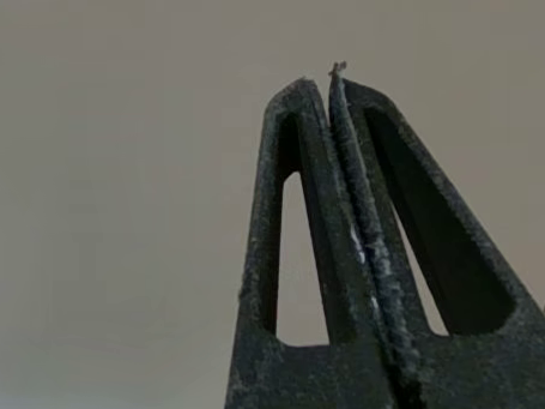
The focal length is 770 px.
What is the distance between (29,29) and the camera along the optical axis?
228mm

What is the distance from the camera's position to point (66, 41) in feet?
0.762

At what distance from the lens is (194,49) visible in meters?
0.238

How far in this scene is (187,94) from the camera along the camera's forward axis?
9.89 inches

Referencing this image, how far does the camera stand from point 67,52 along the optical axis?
0.235 metres

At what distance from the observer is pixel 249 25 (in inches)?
9.21

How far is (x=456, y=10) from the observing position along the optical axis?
9.22 inches

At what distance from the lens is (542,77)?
258 millimetres

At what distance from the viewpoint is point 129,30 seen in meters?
0.231
